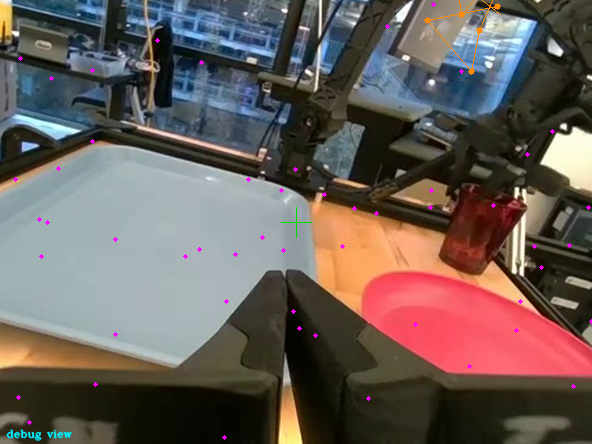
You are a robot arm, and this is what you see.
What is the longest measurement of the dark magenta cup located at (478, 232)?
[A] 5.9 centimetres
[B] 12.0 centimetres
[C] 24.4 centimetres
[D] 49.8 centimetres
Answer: [B] 12.0 centimetres
